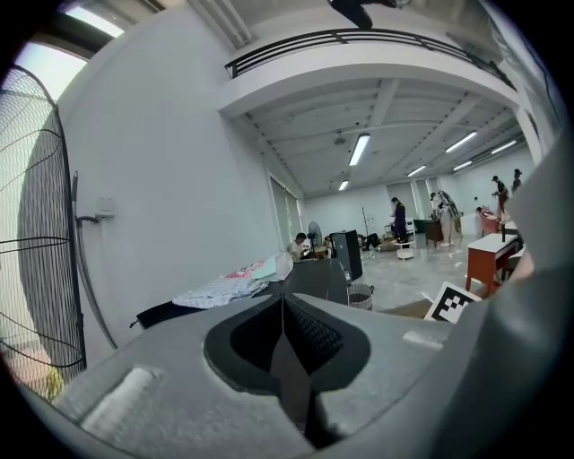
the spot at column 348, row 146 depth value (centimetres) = 262
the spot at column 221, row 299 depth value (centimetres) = 29
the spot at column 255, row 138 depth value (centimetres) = 176
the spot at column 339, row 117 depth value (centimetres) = 173
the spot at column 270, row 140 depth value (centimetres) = 215
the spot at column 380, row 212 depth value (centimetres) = 419
